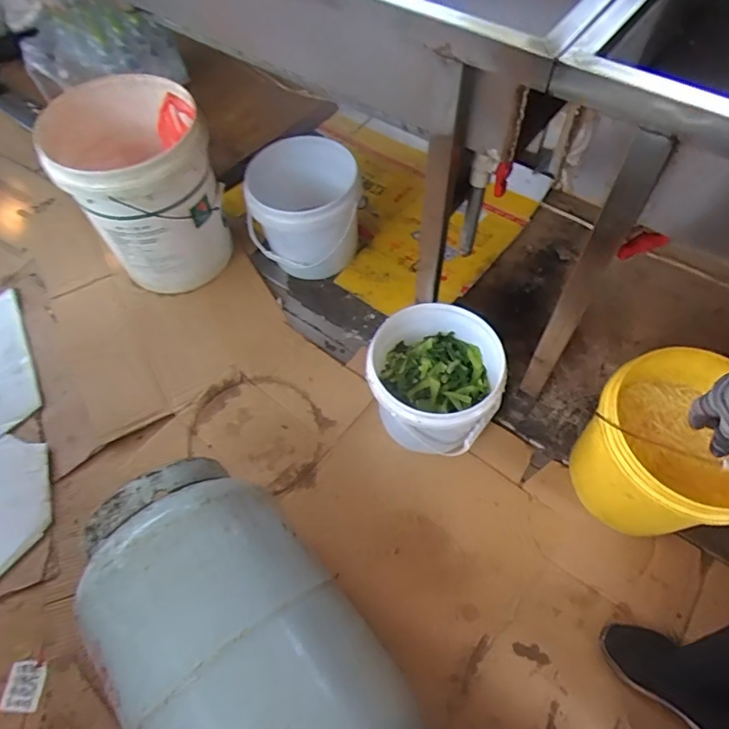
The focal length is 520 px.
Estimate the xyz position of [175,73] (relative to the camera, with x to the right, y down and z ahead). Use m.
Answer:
(-0.603, -0.929, 1.653)

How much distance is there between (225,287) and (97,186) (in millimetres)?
363

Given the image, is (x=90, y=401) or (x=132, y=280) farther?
(x=132, y=280)

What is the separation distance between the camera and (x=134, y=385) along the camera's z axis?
1.101 m

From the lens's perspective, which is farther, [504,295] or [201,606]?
[504,295]

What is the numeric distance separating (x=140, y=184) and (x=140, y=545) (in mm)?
645

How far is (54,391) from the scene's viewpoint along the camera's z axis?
1.103 metres

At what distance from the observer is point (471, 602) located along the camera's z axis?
2.917ft

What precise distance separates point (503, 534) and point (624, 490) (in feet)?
0.765

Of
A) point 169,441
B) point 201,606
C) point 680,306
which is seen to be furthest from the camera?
point 680,306

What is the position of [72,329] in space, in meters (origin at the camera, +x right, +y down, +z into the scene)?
(-0.666, -0.080, 1.181)

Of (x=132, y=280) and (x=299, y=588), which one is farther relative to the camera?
(x=132, y=280)

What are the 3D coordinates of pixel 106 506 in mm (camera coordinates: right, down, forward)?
(-355, 196, 715)

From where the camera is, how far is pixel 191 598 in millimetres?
611

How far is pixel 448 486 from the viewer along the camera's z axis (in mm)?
989

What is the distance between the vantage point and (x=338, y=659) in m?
0.614

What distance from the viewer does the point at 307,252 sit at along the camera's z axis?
1.146m

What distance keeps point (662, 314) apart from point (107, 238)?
1.237 metres

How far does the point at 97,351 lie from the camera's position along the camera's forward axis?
3.747 feet

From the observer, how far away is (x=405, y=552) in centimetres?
91.8

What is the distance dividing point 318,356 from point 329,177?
0.394m

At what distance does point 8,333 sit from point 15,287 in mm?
168

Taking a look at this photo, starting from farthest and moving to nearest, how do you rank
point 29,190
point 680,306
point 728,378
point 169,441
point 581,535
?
point 29,190
point 680,306
point 169,441
point 581,535
point 728,378
